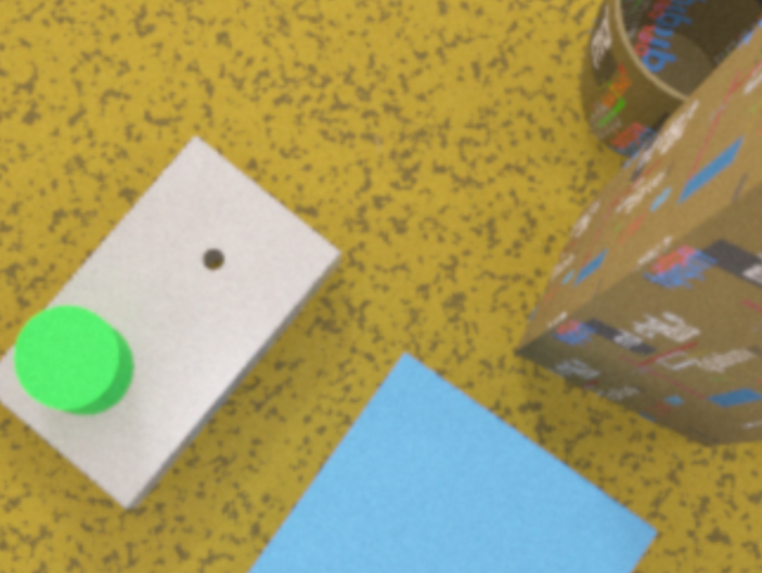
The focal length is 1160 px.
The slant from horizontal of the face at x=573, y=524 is 0 deg.
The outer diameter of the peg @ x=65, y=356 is 2.4 cm.
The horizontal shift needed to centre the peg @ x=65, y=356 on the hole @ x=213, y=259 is 4.2 cm.
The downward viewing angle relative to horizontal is 79 deg.
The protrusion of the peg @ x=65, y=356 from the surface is 2.4 cm.
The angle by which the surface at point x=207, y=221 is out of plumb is 90 deg.
